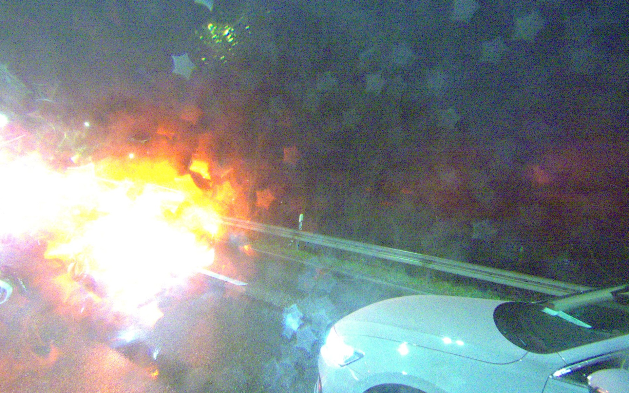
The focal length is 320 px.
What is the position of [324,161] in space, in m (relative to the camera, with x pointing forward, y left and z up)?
(15.45, -0.41, 2.03)

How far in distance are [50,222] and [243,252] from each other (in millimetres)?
4938

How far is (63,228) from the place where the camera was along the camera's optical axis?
4783mm

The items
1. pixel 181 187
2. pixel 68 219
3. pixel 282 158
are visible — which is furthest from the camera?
pixel 181 187

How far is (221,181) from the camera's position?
19.3 m

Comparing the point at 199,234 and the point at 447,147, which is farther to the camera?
the point at 447,147

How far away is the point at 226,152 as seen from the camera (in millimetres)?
17462

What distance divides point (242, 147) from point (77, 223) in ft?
50.9

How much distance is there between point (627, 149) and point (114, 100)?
4023 centimetres

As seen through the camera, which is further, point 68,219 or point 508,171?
point 508,171

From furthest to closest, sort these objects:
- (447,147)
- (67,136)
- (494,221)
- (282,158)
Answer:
(67,136), (494,221), (282,158), (447,147)

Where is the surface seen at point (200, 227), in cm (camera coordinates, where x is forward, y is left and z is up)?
(498, 178, -33)

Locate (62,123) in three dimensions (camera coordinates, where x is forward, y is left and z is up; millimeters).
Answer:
(32233, 25232, 7872)

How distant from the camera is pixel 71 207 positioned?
4.80 meters

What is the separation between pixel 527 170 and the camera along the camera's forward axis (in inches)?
527

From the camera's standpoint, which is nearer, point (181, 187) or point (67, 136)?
point (181, 187)

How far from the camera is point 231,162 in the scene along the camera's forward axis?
16717mm

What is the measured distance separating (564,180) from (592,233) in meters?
2.09

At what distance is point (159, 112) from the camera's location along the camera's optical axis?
40350mm

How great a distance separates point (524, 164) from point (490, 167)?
11019mm

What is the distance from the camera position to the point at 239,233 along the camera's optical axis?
1258 cm

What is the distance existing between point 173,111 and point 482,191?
33.3 meters

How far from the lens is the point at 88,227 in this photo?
427 cm
